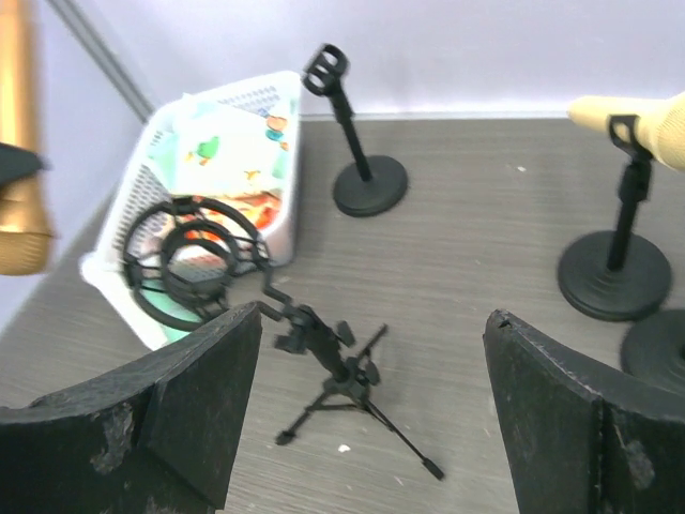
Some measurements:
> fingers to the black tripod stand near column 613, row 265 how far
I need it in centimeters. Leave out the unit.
40.7
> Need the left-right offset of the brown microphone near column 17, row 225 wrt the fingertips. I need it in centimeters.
left by 27.0
